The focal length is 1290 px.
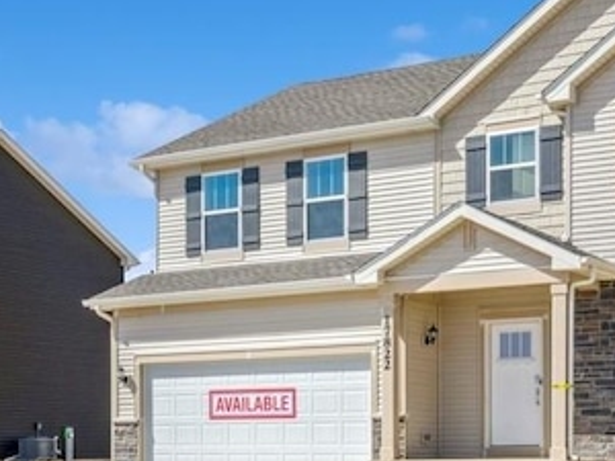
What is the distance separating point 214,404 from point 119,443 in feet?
7.17

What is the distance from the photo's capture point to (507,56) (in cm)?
2109

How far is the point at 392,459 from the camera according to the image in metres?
19.8

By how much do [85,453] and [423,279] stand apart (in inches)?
666

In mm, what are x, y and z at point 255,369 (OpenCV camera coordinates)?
(-927, 2479, 22891)

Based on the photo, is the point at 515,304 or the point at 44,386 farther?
the point at 44,386

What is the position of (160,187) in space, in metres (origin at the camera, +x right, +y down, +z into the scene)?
(-2.85, -0.83, 25.20)

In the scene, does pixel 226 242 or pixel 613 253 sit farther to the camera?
pixel 226 242

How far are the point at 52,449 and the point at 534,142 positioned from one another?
16.3 metres

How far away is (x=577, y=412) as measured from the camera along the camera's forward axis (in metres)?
19.1

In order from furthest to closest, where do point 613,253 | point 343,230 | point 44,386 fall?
1. point 44,386
2. point 343,230
3. point 613,253

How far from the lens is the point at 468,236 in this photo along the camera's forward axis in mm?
19447

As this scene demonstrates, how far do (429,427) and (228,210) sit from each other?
19.5 ft

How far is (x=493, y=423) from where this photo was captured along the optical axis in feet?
68.5

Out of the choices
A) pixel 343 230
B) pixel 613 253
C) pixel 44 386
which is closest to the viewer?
pixel 613 253

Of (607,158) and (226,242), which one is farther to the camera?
(226,242)

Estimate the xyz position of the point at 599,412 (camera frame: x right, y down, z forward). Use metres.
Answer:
(4.34, 2.71, 18.96)

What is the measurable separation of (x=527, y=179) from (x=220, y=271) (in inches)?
247

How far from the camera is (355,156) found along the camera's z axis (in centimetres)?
2286

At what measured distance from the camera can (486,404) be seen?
21.0 m

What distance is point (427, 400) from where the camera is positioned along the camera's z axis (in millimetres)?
21098

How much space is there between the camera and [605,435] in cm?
1891

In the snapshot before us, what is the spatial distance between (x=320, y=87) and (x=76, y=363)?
11.6m
